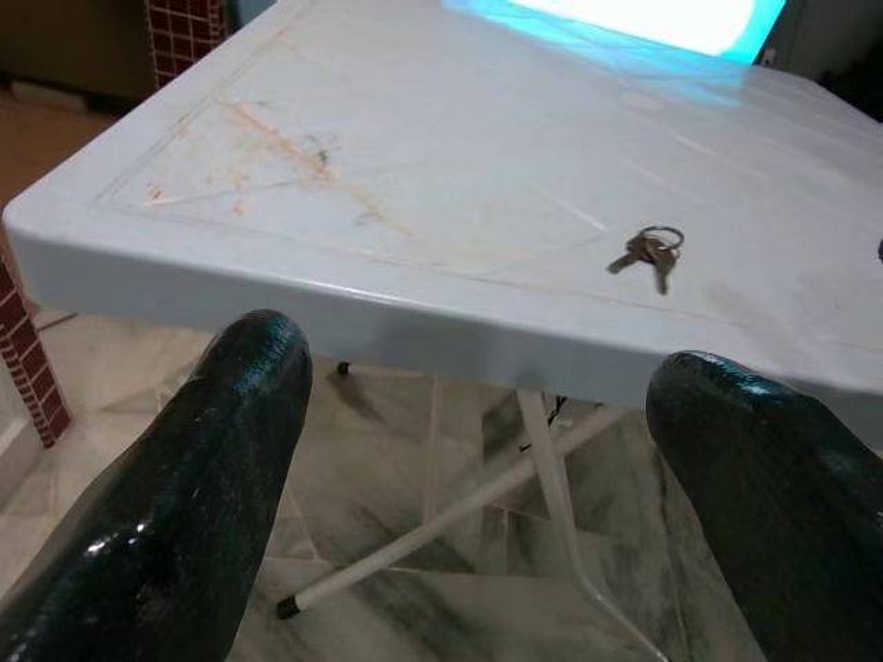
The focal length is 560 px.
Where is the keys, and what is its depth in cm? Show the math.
Pixel: (647, 251)
Opposite edges: (627, 244), (676, 264)
Span in pixels = √((676 - 627)² + (264 - 244)²) = 53 px
Physical span ≈ 3.1 cm
Depth = focal length × physical span / span in pixels = 560 × 3.1 / 53 = 32.8 cm
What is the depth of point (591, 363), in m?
0.274
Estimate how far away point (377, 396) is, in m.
1.131
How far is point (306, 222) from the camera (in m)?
0.294
